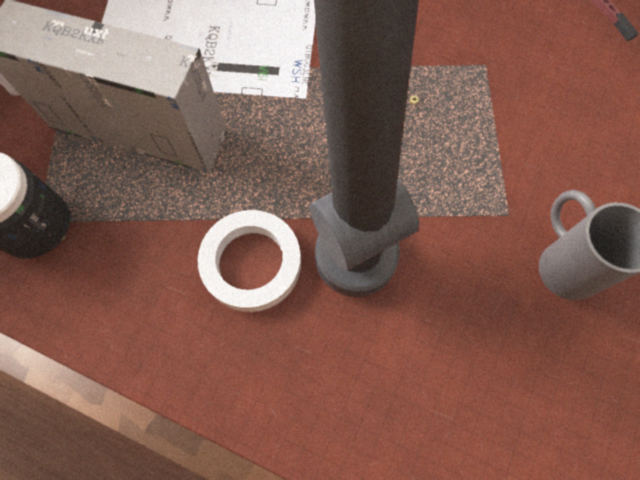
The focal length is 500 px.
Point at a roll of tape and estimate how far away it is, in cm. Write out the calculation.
Pixel: (234, 230)
Opposite edges: (204, 283), (295, 238)
Span in the image = sqrt((295 - 204)^2 + (283 - 238)^2) = 102 px
Physical span: about 11.2 cm
Distance from the camera = focal length * physical span / span in the image = 500 * 11.2 / 102 = 54.9 cm
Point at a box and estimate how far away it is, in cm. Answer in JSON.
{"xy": [112, 84], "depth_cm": 49.2}
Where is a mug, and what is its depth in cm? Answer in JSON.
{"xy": [577, 256], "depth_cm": 49.5}
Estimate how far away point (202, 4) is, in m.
0.716
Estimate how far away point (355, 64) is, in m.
0.268
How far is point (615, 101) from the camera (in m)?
0.657
